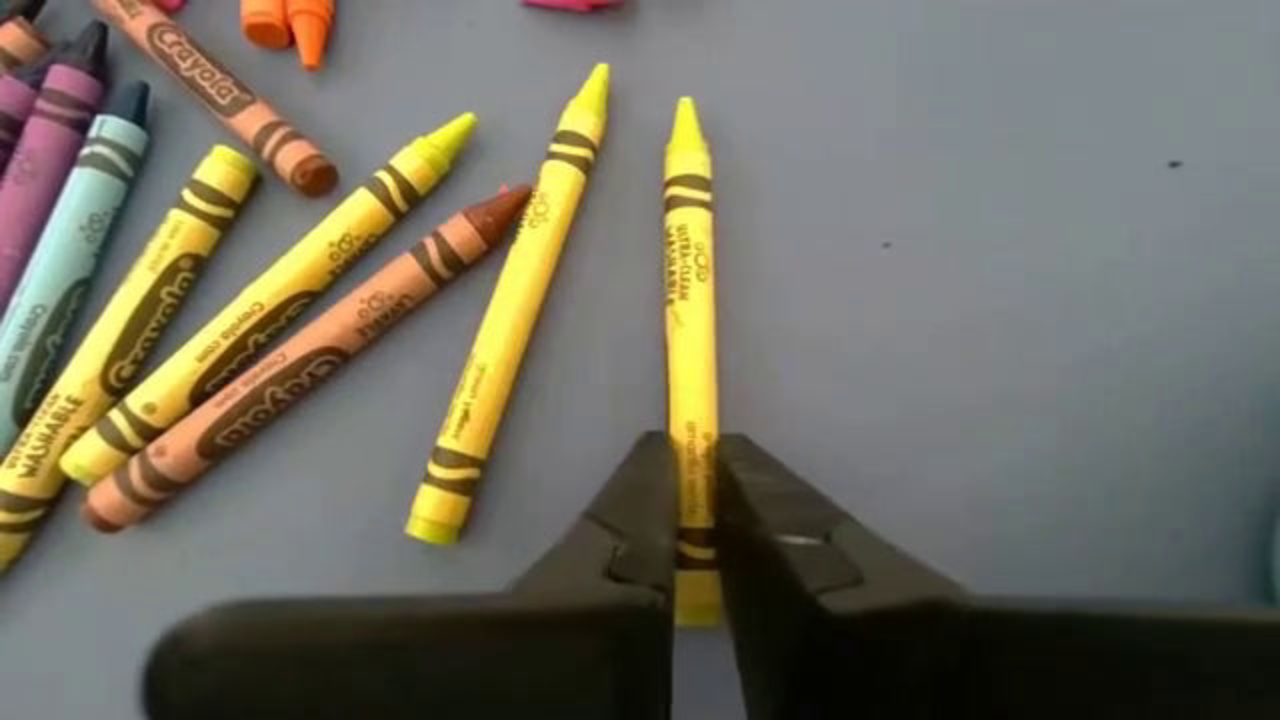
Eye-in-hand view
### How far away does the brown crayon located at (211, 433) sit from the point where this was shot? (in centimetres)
The depth is 10.7 cm.

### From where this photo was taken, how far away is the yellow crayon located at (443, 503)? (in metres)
Its depth is about 0.104 m.

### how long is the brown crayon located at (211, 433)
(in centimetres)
9.1 cm end to end.

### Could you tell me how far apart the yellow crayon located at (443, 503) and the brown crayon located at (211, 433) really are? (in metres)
Straight line: 0.041 m.

